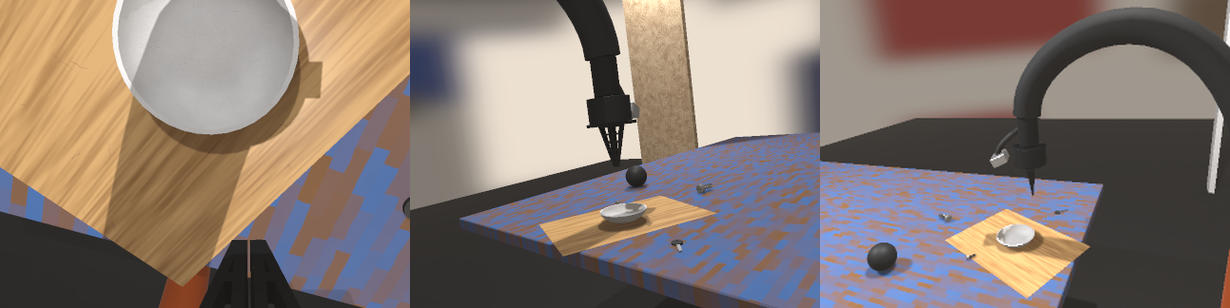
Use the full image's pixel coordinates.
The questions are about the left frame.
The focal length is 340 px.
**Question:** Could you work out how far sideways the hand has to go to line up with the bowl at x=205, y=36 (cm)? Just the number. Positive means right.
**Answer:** -2.5

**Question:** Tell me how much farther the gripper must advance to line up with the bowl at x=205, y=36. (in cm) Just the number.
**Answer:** 12.2

